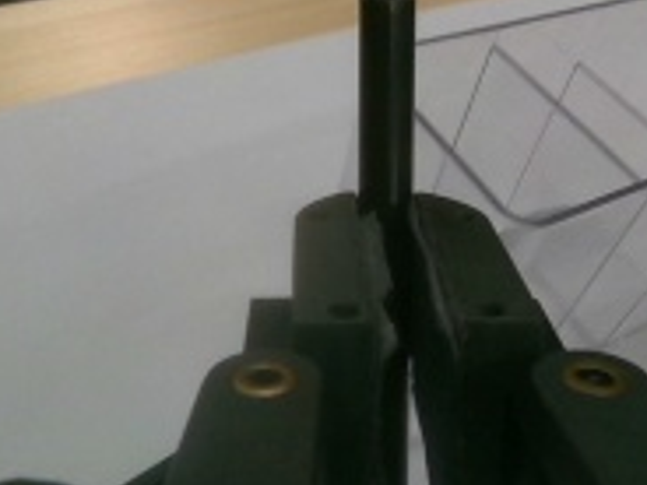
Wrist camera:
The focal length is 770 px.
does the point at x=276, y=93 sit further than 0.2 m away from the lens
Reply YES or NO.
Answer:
YES
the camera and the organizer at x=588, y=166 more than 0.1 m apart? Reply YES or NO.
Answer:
YES
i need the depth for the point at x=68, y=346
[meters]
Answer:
0.231 m
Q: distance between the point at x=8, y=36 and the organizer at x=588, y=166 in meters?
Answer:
0.274 m
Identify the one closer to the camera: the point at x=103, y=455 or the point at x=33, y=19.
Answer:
the point at x=103, y=455
